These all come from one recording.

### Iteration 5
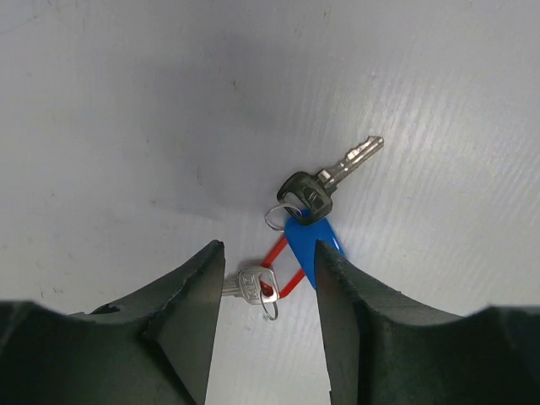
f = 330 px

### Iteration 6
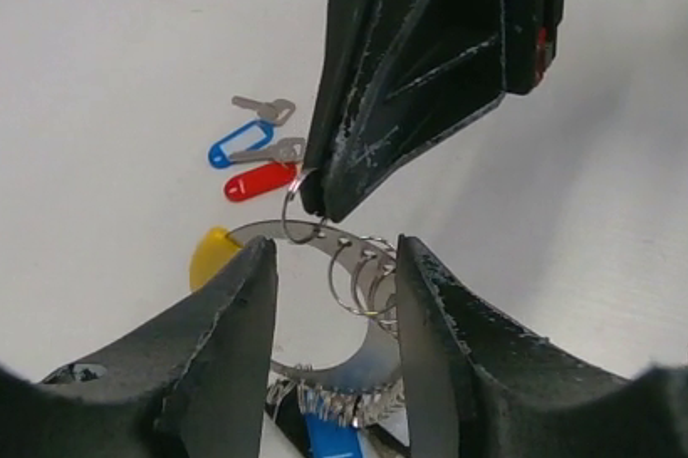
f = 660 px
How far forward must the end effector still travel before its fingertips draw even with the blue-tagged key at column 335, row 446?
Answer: 1.1 centimetres
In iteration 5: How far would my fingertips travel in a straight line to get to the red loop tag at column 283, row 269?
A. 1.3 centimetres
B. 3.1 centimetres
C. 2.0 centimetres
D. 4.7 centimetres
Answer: B. 3.1 centimetres
